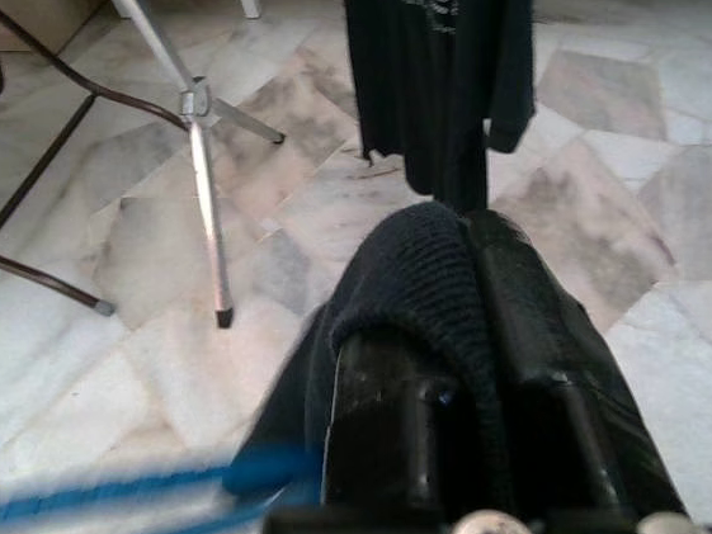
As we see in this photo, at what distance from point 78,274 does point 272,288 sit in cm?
39.5

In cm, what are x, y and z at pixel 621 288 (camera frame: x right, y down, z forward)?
(45.8, 3.7, 86.5)

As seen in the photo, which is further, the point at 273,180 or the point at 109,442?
the point at 273,180

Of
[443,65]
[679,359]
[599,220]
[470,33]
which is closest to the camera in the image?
[470,33]

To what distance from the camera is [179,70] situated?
0.759 m

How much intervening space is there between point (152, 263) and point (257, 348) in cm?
29.5

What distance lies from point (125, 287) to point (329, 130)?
1.780 feet

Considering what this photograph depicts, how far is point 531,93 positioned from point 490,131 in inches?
2.08

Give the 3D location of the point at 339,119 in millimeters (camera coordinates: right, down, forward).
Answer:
(-37, -340, 1172)

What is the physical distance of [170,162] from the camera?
1157mm

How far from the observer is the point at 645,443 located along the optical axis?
67 millimetres

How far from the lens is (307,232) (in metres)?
1.005

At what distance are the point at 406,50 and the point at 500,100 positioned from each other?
21.6cm

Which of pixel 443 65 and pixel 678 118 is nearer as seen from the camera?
pixel 443 65

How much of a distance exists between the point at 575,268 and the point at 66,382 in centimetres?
90.7

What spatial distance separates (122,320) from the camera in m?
0.948

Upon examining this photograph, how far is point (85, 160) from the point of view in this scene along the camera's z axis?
119.4cm

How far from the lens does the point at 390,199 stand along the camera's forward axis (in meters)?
1.025

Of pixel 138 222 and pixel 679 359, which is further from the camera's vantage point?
pixel 138 222

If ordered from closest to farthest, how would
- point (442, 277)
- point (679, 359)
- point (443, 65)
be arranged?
point (442, 277)
point (443, 65)
point (679, 359)

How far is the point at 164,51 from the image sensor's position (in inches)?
28.46

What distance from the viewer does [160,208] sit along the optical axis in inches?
42.65

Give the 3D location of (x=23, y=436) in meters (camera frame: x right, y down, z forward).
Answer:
(-0.538, 0.275, 0.853)
